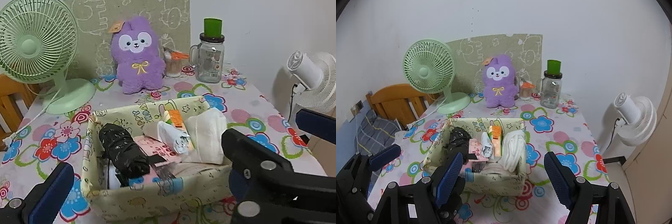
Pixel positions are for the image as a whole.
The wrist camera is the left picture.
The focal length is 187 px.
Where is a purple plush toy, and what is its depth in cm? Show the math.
Position in the image: (137, 56)
Opposite edges: (114, 61), (158, 50)
Size in the image = √((158 − 114)² + (61 − 50)²) = 45 px
True size ≈ 12.8 cm
Distance from the camera = focal length × true size / size in the image = 187 × 12.8 / 45 = 53.2 cm
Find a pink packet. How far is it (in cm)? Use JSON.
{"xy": [163, 149], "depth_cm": 26.1}
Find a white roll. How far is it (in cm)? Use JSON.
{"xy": [175, 138], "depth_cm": 23.0}
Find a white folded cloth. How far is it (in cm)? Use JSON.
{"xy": [206, 138], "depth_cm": 23.5}
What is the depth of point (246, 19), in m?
0.557
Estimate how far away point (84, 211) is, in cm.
25.7
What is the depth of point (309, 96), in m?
0.551
